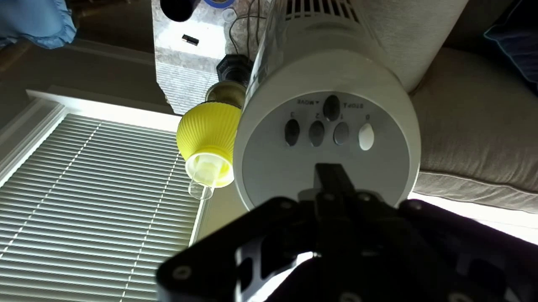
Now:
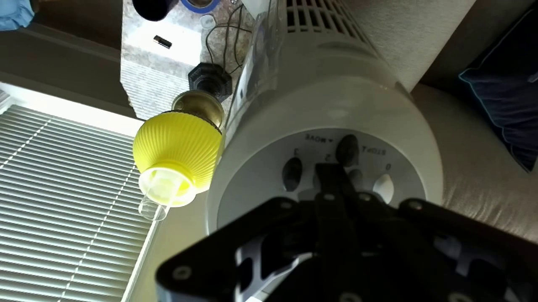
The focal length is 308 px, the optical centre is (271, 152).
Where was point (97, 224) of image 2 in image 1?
[152, 210]
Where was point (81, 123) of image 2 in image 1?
[128, 124]
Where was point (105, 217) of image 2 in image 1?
[158, 204]
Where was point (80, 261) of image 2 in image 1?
[143, 242]
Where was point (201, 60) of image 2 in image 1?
[227, 52]
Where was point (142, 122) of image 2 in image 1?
[180, 117]
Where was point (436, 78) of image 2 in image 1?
[461, 39]
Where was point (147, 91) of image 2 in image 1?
[181, 89]
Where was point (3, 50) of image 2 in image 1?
[53, 66]
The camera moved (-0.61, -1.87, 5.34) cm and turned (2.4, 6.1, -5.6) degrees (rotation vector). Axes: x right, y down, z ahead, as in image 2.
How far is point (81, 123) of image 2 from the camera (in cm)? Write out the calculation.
Same point in image 1: (128, 124)
Lens distortion: small
Corrected for the turn = (128, 124) rotated by (-2.4, -6.1, 5.6) degrees = (90, 120)
Parallax in x = 90 - 81 = 9 px, too small to triangulate
Estimated depth ~ 108.4 cm
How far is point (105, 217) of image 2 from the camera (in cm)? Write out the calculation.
Same point in image 1: (158, 204)
Lens distortion: small
Corrected for the turn = (158, 204) rotated by (-2.4, -6.1, 5.6) degrees = (113, 207)
Parallax in y = 207 - 217 = -10 px
Pixels from centre = 207 - 152 = 55 px
Depth = (focal length * move down - pixels from centre * move ahead) / parallax = (308 * (-1.87) - 55 * 5.34) / (-10) = (-575.96 - 293.7) / (-10) = -869.66 / (-10) = 87.0 cm
